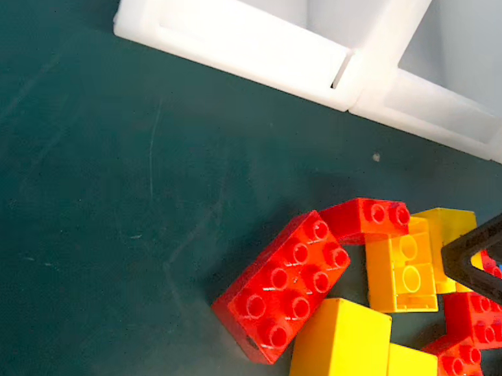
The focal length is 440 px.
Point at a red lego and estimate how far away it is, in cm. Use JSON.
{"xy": [264, 308], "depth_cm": 18.1}
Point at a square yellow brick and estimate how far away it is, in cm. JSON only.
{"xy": [337, 373], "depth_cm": 18.3}
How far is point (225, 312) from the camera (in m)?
0.184
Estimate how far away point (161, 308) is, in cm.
18.1
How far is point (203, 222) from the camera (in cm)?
19.9
